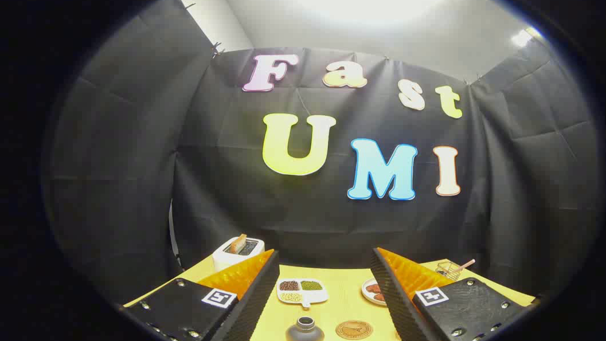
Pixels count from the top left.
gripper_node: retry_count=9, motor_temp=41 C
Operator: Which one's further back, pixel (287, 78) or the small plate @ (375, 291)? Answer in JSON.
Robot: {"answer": "pixel (287, 78)"}
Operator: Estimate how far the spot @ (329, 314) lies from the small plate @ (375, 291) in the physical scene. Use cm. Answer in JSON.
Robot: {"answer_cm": 17.9}
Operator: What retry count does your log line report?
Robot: 9 retries
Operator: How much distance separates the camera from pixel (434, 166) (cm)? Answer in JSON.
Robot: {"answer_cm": 74.5}
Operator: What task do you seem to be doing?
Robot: I seem to be getting ready to handle the small dishes and containers on the yellow surface, though the exact task isn't clear.
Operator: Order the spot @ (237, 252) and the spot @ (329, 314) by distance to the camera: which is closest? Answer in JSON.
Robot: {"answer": "spot @ (329, 314)"}
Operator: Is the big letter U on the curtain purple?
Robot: No, the big letter U is yellow.
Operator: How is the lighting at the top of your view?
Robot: Very bright, overexposed
